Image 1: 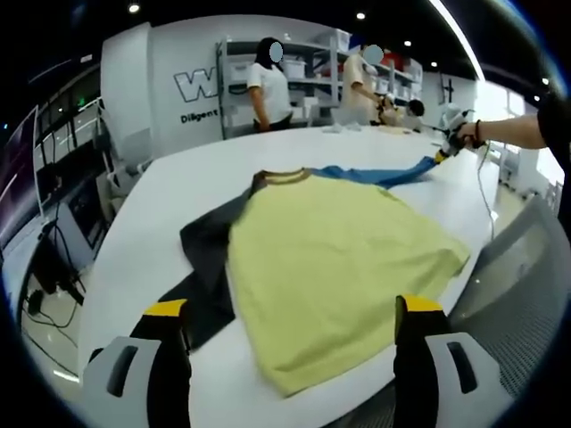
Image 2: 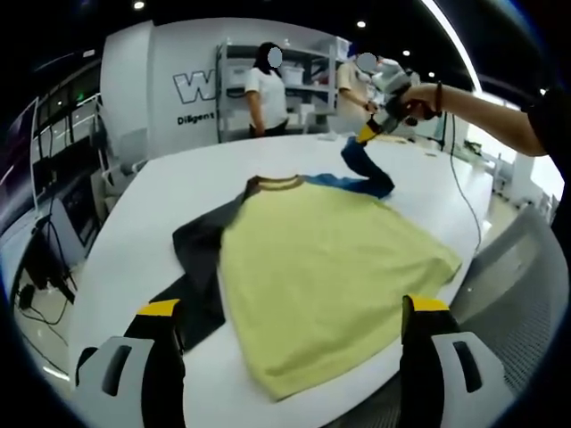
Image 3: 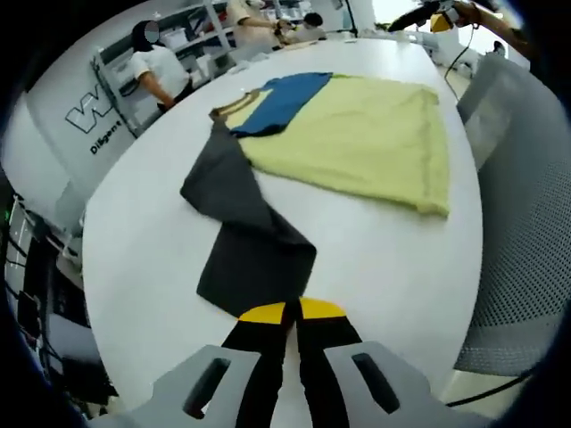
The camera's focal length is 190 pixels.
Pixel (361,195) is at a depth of 156mm.
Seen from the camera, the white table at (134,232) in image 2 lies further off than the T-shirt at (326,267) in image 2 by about 55mm.
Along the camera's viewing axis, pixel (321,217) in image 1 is 317mm out.
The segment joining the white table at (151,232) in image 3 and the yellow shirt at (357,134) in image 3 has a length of 294mm.
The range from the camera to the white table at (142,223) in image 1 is 327mm.
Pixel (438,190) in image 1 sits 403mm from the camera.
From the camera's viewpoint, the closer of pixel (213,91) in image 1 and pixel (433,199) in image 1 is pixel (433,199) in image 1.
